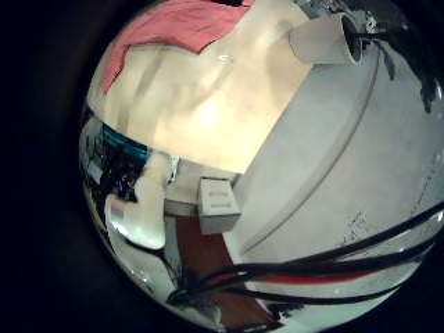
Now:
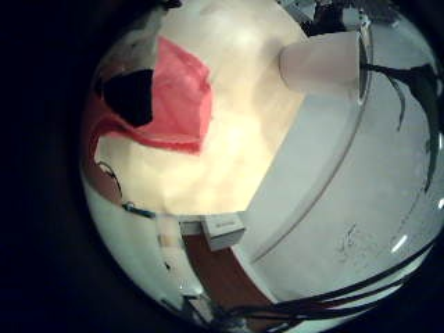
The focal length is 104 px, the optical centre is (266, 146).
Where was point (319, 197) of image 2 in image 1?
[322, 182]
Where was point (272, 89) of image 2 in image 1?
[283, 53]
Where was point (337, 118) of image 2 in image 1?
[344, 105]
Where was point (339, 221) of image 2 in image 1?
[342, 209]
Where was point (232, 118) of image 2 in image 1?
[248, 65]
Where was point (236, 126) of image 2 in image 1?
[250, 73]
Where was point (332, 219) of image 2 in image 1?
[334, 207]
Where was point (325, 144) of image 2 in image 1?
[331, 129]
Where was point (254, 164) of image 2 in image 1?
[261, 116]
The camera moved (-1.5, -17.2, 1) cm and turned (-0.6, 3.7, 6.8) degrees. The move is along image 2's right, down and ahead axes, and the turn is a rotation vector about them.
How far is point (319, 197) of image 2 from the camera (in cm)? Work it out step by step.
Match in image 1: (322, 182)
Lens distortion: too large to triangulate
Depth ≈ 64.1 cm
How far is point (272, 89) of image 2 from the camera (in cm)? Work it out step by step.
Match in image 1: (283, 53)
Lens distortion: too large to triangulate
Depth ≈ 27.7 cm
